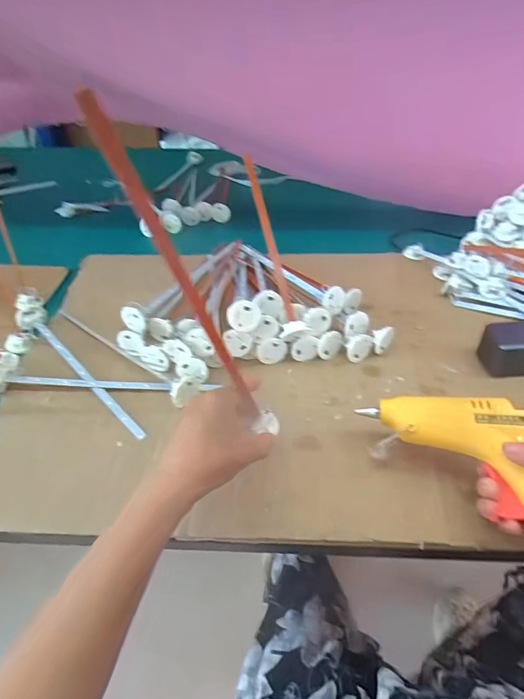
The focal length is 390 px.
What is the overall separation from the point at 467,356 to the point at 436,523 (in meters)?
0.264

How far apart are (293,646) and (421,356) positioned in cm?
39.7

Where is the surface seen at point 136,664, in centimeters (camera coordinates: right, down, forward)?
(-29.7, 74.4, 92.5)

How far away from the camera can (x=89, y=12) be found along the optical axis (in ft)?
2.403

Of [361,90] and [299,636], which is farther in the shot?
[361,90]

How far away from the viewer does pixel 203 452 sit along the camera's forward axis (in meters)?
0.293

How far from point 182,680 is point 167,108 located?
1428mm

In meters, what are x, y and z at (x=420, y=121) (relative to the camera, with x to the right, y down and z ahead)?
(0.358, -0.513, 0.884)

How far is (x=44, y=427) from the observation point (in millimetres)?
454

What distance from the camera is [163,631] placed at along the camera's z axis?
0.980m

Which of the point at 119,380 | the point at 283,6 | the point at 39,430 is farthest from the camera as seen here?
the point at 283,6

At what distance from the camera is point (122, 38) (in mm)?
815

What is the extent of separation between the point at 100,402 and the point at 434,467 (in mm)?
385

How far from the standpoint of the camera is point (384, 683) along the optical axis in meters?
0.396

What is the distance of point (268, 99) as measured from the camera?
100.2 centimetres

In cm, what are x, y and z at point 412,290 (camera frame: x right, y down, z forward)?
(24.9, -9.8, 65.0)

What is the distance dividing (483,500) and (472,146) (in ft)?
2.863

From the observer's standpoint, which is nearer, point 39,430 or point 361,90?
point 39,430

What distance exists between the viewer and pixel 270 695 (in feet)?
1.397

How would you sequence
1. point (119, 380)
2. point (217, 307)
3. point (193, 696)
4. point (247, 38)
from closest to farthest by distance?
1. point (119, 380)
2. point (217, 307)
3. point (247, 38)
4. point (193, 696)

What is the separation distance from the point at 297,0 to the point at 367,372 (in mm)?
625

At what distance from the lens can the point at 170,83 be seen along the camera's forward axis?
95.2cm
